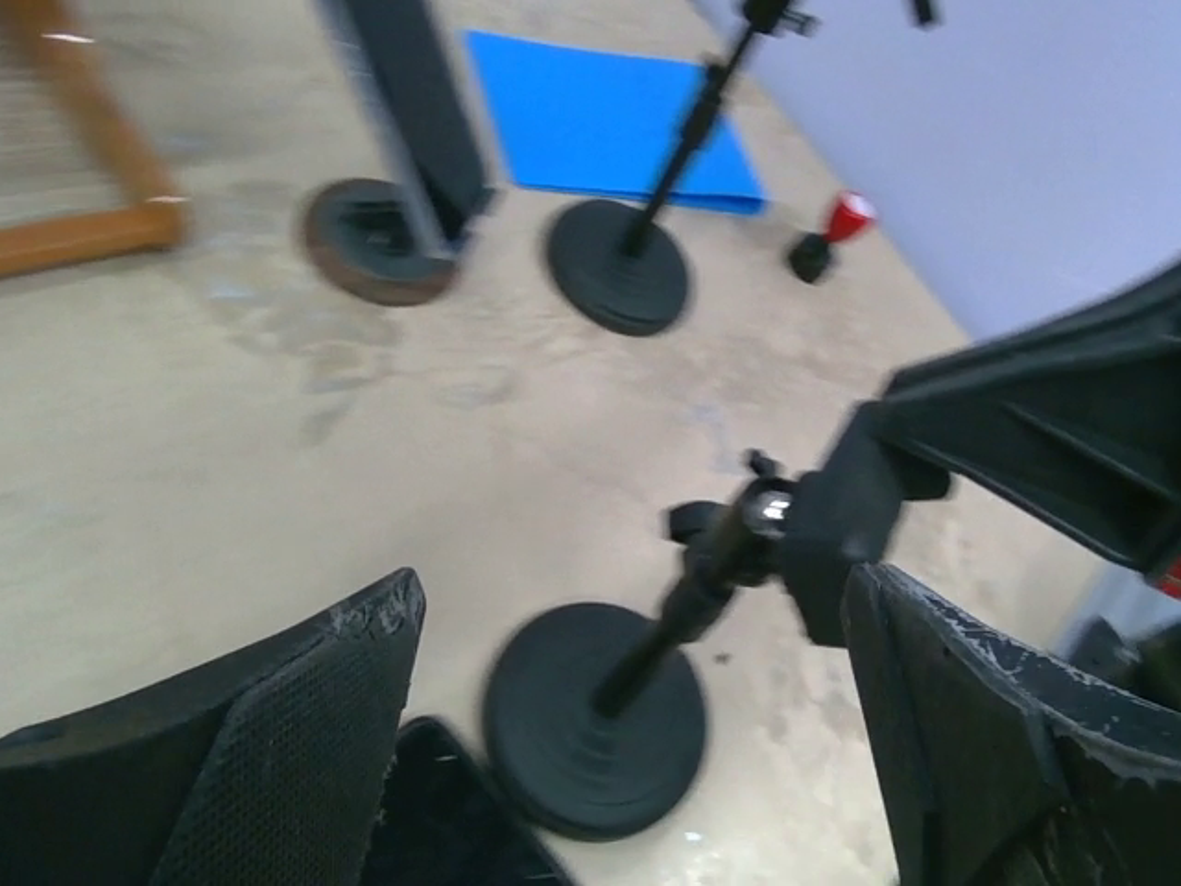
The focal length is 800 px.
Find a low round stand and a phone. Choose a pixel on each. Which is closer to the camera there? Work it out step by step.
Low round stand: at (355, 235), depth ≈ 45.0 cm
Phone: at (447, 840), depth ≈ 32.7 cm
Depths: 32.7 < 45.0
Closer: phone
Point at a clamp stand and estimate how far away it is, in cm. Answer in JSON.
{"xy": [617, 259], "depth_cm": 53.8}
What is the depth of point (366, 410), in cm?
41.3
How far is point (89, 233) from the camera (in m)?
0.362
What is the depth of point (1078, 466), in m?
0.213
